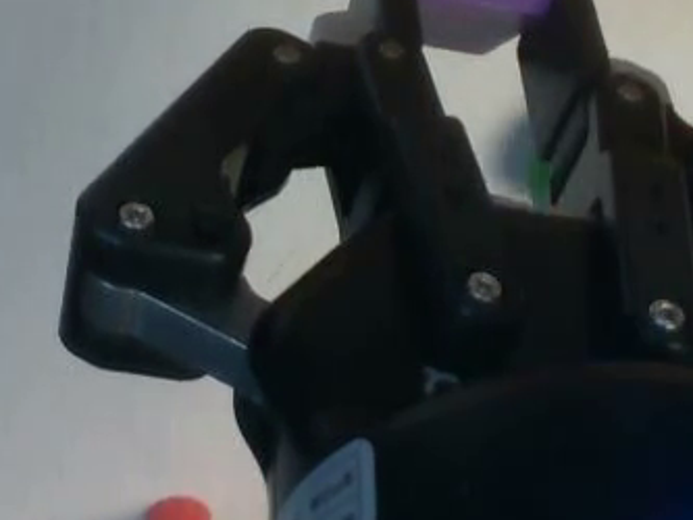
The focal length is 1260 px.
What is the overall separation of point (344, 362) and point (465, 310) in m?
0.014

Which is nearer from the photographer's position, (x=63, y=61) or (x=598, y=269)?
(x=598, y=269)

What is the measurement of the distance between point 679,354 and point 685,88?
12.45 inches

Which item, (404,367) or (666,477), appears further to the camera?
(404,367)

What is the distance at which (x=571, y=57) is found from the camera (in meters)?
0.198

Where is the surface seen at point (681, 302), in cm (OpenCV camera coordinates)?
(3.7, 0.5, 14.2)

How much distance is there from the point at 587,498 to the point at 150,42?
31.8cm

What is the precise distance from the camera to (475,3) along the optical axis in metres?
0.213

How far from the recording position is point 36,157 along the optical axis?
0.427 meters

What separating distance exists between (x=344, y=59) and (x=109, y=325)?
56mm

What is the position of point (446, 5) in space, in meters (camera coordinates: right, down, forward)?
(0.017, -0.044, 0.215)

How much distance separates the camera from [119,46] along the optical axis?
403mm

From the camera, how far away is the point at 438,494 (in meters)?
0.114

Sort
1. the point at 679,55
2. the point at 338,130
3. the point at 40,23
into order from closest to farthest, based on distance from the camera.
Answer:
the point at 338,130
the point at 40,23
the point at 679,55

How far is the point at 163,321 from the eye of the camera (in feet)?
0.504

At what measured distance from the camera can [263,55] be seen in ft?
0.605

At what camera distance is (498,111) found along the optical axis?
0.437 m

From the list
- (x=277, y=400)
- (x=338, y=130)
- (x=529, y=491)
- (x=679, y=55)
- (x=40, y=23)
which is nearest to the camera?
(x=529, y=491)

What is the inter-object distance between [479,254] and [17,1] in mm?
284

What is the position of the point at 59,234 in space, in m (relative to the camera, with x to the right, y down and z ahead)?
(-0.103, -0.009, 0.449)

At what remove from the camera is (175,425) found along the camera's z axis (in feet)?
1.703

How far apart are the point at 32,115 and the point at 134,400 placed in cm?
14.0

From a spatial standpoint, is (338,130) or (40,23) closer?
(338,130)
